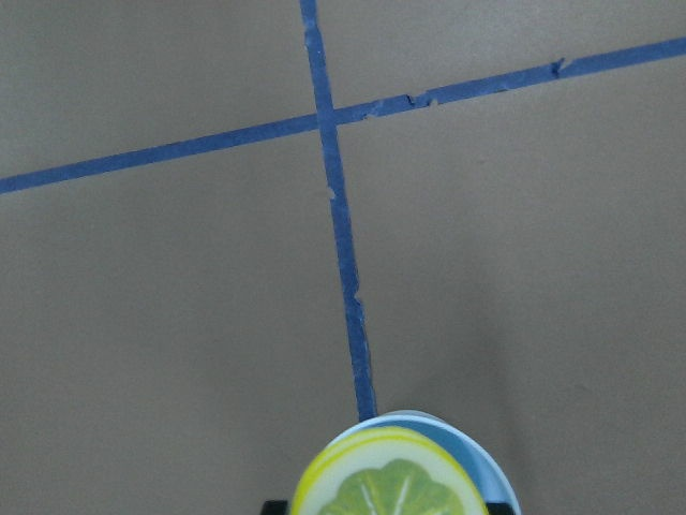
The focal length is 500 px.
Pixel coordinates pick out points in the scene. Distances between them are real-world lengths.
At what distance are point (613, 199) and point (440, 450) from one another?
7.16 inches

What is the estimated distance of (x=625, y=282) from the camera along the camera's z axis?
9.79 inches

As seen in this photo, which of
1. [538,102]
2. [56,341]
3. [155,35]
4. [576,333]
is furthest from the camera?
[155,35]

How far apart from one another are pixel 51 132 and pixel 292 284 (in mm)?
187

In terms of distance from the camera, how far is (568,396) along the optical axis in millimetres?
245

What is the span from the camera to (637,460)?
0.236 metres

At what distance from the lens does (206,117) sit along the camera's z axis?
298mm

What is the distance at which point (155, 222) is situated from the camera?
293 millimetres

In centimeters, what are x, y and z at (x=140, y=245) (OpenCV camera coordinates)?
(-12.0, -0.6, 29.2)

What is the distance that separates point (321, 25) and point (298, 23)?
0.014m

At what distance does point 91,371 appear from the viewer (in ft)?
0.936

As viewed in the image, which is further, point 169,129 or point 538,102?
point 169,129

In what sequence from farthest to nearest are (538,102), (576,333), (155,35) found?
(155,35) → (538,102) → (576,333)

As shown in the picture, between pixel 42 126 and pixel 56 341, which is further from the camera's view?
pixel 42 126

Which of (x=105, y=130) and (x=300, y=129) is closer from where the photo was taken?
(x=300, y=129)

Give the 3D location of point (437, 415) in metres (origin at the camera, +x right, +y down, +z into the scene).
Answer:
(0.048, 0.081, 0.253)

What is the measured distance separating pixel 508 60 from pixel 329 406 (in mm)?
212

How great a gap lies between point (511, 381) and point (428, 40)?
0.193m

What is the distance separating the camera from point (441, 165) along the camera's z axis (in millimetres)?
272

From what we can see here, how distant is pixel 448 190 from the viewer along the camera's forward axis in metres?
0.269

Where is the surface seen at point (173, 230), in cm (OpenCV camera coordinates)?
(-10.0, -1.5, 29.0)

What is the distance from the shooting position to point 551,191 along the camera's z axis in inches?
10.27

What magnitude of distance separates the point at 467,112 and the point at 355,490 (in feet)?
0.690
